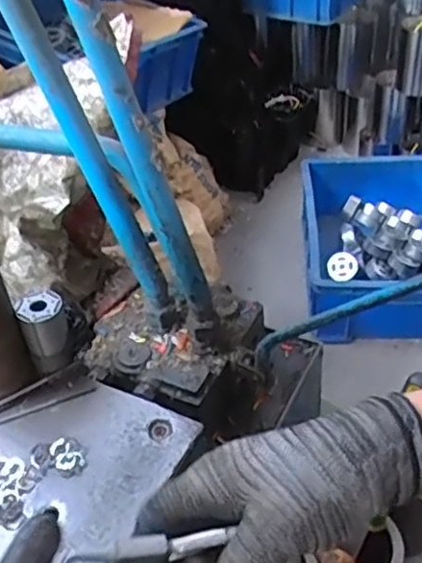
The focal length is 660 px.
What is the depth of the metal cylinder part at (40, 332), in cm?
55.7
